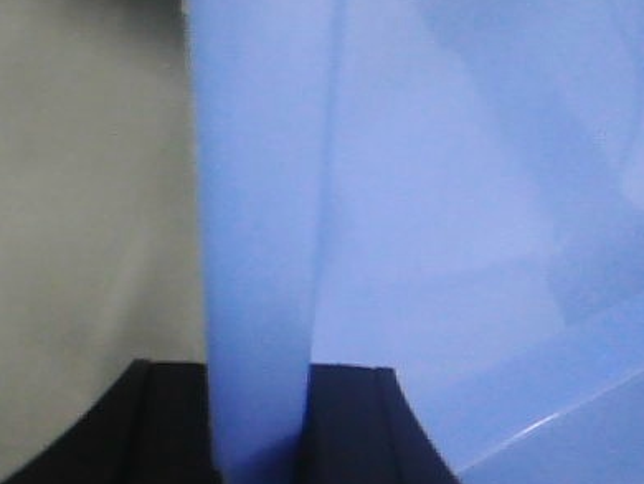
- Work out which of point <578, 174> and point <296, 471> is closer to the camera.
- point <296, 471>
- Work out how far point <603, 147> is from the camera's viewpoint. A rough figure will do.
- about 235 mm
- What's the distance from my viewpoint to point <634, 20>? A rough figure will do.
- about 225 mm
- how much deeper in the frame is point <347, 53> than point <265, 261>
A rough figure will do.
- about 109 mm
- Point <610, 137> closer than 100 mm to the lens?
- no
